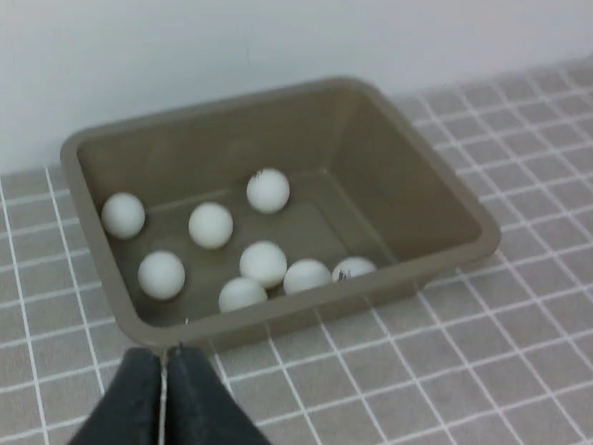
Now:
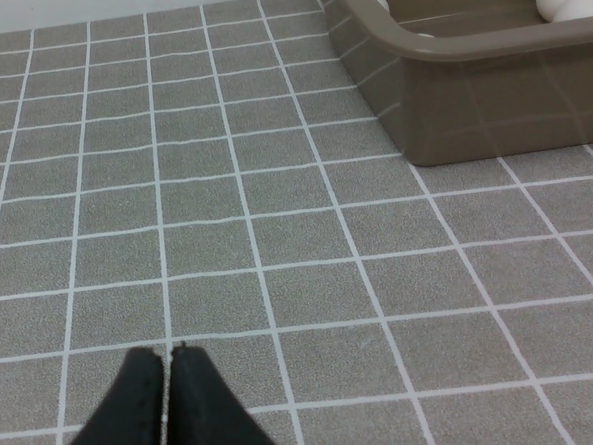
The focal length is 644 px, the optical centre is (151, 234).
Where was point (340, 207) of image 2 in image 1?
hidden
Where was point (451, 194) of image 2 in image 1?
hidden
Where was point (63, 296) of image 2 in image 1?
out of view
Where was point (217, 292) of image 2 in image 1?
out of view
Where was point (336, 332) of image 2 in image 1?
out of view
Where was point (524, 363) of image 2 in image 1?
out of view
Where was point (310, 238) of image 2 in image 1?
out of view
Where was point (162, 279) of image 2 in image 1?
out of view
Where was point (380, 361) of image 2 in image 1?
out of view
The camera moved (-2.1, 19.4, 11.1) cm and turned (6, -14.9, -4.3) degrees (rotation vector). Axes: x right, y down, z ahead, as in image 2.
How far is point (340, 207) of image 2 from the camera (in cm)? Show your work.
In image 1: hidden, so can't triangulate
Depth by eye ≈ 35.0 cm
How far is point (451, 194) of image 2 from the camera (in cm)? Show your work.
In image 1: hidden, so can't triangulate
Depth by eye ≈ 34.9 cm
